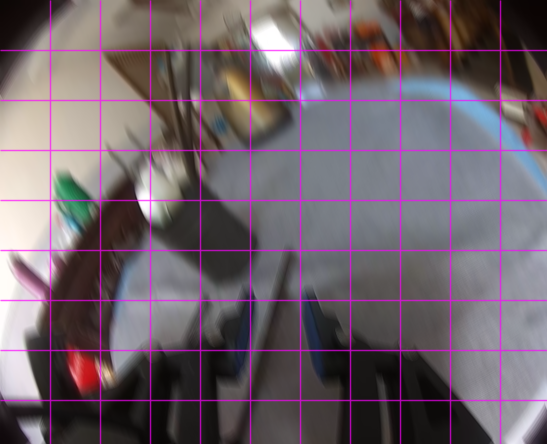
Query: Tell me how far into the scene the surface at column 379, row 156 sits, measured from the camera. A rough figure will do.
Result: 19 centimeters
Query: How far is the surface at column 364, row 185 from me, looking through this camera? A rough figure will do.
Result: 18 centimeters
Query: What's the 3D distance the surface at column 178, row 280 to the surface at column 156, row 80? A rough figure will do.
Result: 284 centimeters
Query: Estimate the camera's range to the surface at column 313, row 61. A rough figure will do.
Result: 282 centimeters
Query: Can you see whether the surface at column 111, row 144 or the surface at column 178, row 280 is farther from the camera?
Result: the surface at column 111, row 144
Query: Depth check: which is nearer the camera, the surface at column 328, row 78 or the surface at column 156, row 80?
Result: the surface at column 156, row 80
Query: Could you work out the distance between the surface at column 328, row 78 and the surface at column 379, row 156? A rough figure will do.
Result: 408 centimeters
